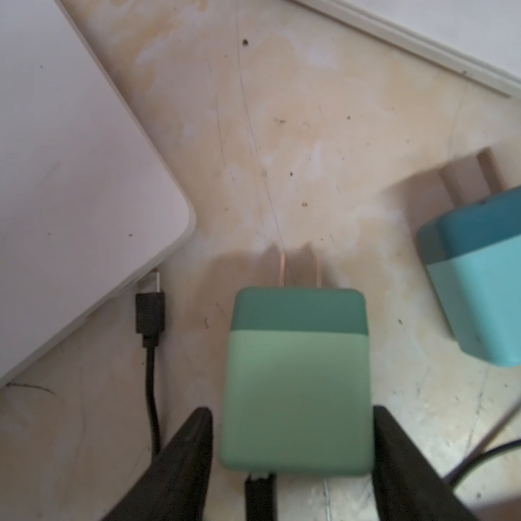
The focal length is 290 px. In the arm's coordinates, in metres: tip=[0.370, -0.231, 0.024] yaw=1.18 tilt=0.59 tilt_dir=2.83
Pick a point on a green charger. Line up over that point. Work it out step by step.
Green charger: pixel (298, 383)
Where the gripper would land: (286, 422)
Gap right in the image ≈ 0.005 m
Gap up in the image ≈ 0.016 m
Image right, in the arm's axes = (cos(yaw), sin(yaw)) = (cos(1.18), sin(1.18)) = (0.381, 0.925)
Image up, in the arm's axes = (-sin(yaw), cos(yaw)) = (-0.925, 0.381)
Move = gap right · image right + gap up · image up = 0.005 · (0.381, 0.925) + 0.016 · (-0.925, 0.381) = (-0.013, 0.011) m
Goal = tip + move = (0.370, -0.231) + (-0.013, 0.011) = (0.357, -0.220) m
Distance to move = √((-0.013)² + 0.011²) = 0.017 m
Lined up before moving (within 0.02 m)? 0.017 < 0.02, so yes
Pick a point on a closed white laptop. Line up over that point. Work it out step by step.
Closed white laptop: pixel (2, 180)
Where the gripper would land: (286, 422)
Gap right in the image ≈ -0.105 m
Gap up in the image ≈ 0.079 m
Image right, in the arm's axes = (cos(yaw), sin(yaw)) = (cos(1.18), sin(1.18)) = (0.381, 0.925)
Image up, in the arm's axes = (-sin(yaw), cos(yaw)) = (-0.925, 0.381)
Move = gap right · image right + gap up · image up = -0.105 · (0.381, 0.925) + 0.079 · (-0.925, 0.381) = (-0.113, -0.067) m
Goal = tip + move = (0.370, -0.231) + (-0.113, -0.067) = (0.257, -0.298) m
Distance to move = √((-0.113)² + (-0.067)²) = 0.131 m
Lined up before moving (within 0.02 m)? 0.131 ≥ 0.02, so no
